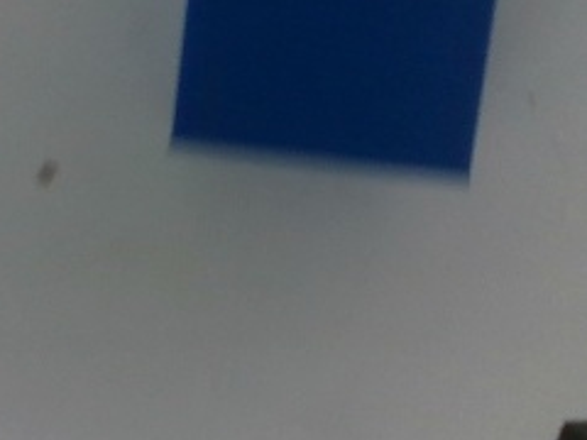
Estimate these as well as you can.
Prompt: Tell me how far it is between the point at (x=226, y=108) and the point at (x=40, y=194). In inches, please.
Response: 2.8 inches

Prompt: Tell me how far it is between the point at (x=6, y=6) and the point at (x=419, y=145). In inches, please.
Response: 3.8 inches

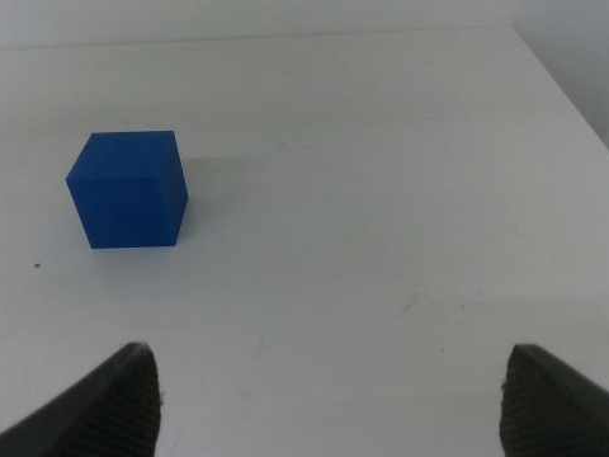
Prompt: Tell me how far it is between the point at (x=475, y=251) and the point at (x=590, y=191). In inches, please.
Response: 4.0 inches

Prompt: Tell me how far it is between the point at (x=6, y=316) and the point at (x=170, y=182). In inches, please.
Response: 4.5 inches

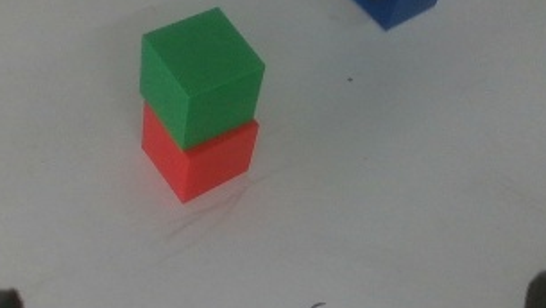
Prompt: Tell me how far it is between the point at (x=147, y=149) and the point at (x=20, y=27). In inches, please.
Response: 6.2 inches

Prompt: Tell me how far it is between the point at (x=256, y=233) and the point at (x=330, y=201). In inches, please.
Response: 2.2 inches

